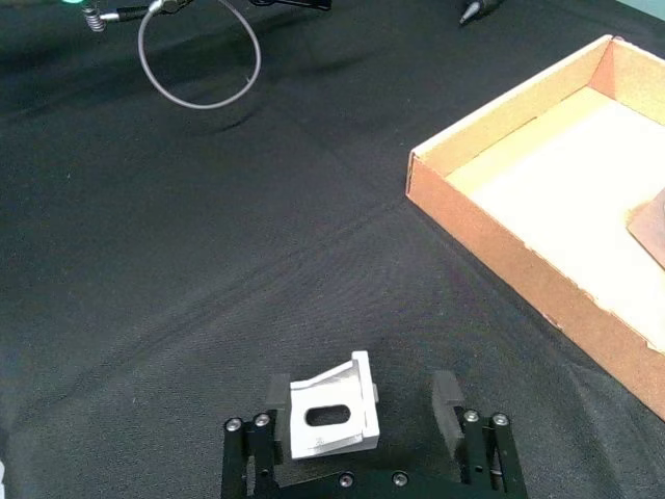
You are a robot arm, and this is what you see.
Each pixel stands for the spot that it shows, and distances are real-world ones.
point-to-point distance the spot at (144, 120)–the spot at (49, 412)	22.8 cm.
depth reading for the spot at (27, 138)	32.7 cm.
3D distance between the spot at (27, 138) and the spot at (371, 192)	28.1 cm.
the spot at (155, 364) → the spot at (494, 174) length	24.6 cm.
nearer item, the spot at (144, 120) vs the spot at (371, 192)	The spot at (371, 192).
